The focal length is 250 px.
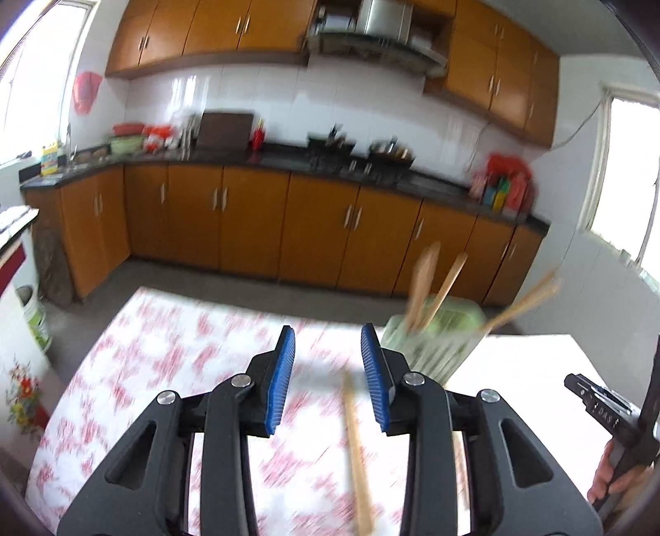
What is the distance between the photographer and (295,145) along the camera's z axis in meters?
1.686

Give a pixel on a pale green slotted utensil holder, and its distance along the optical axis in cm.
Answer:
[433,342], 27.4 cm

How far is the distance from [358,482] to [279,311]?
1222 millimetres

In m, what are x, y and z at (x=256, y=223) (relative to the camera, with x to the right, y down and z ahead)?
(-0.409, -0.250, 1.382)

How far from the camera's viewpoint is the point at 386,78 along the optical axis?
1445mm

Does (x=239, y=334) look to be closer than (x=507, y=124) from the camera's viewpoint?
Yes

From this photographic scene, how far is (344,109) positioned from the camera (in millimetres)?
1563

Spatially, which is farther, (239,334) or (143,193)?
(143,193)

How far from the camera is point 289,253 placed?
1484 millimetres

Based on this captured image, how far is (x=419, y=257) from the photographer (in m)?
1.521

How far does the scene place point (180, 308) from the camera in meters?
0.403

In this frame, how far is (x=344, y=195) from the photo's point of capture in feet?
4.345

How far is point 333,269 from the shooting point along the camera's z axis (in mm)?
1549

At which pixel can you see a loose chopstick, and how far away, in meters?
[357,449], 0.254 meters

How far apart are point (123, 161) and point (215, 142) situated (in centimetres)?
70.0

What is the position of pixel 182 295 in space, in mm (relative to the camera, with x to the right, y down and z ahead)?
(-859, 160, 1314)

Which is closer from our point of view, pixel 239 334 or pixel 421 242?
pixel 239 334

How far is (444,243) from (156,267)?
1.917m

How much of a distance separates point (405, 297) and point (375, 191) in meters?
0.790

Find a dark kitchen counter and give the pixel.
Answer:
(289, 159)
